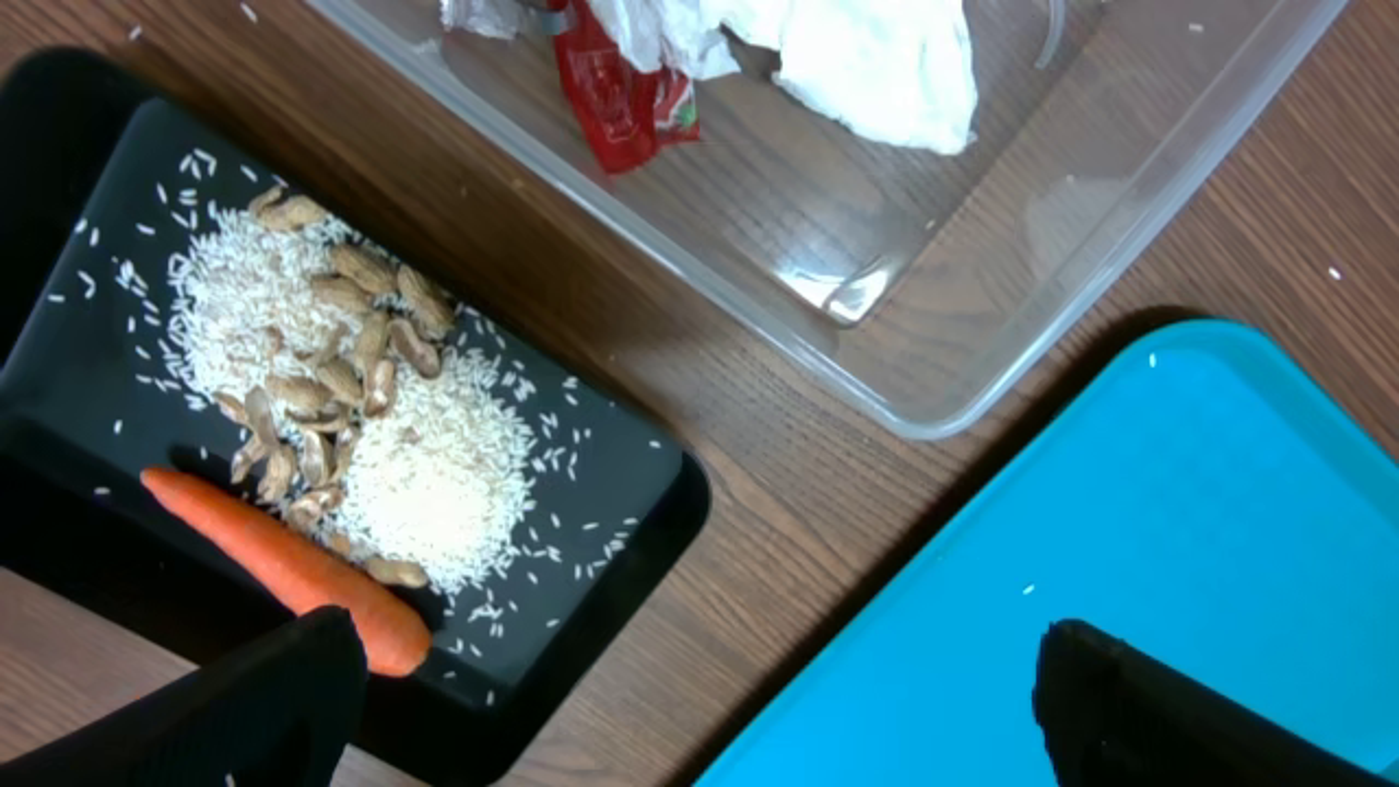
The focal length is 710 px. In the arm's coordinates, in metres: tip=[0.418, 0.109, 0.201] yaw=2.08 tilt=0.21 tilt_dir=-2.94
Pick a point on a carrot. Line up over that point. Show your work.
Carrot: at (302, 576)
Where the gripper would land: (668, 349)
Error right in the picture ≈ -0.152 m
Error up in the picture ≈ -0.092 m
Picture right, in the arm's axes = (cos(yaw), sin(yaw)) = (cos(2.08), sin(2.08)) = (-0.487, 0.873)
Picture up, in the arm's axes = (-sin(yaw), cos(yaw)) = (-0.873, -0.487)
Move = error right · picture right + error up · picture up = -0.152 · (-0.487, 0.873) + (-0.092) · (-0.873, -0.487) = (0.154, -0.088) m
Target = tip + move = (0.418, 0.109) + (0.154, -0.088) = (0.572, 0.021) m
Length of the move = √(0.154² + (-0.088)²) = 0.177 m
Lined up before the move (within 0.02 m)? 0.177 ≥ 0.02, so no
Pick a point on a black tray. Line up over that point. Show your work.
Black tray: at (99, 141)
Where the gripper would land: (668, 349)
Error right in the picture ≈ -0.208 m
Error up in the picture ≈ 0.079 m
Picture right, in the arm's axes = (cos(yaw), sin(yaw)) = (cos(2.08), sin(2.08)) = (-0.487, 0.873)
Picture up, in the arm's axes = (-sin(yaw), cos(yaw)) = (-0.873, -0.487)
Move = error right · picture right + error up · picture up = -0.208 · (-0.487, 0.873) + 0.079 · (-0.873, -0.487) = (0.032, -0.220) m
Target = tip + move = (0.418, 0.109) + (0.032, -0.220) = (0.450, -0.111) m
Length of the move = √(0.032² + (-0.220)²) = 0.222 m
Lined up before the move (within 0.02 m)? 0.222 ≥ 0.02, so no
